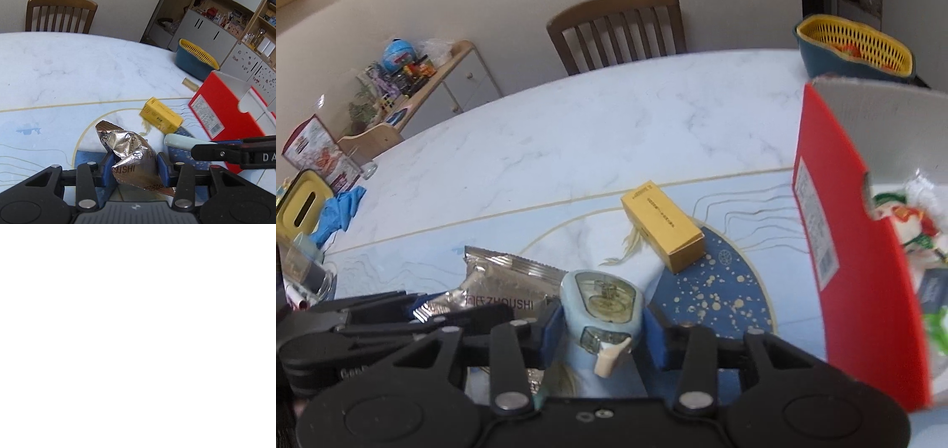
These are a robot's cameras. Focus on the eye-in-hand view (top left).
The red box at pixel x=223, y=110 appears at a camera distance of 309 millimeters.
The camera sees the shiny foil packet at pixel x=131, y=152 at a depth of 141 millimeters.
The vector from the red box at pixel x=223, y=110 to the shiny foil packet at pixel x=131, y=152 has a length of 251 millimeters.
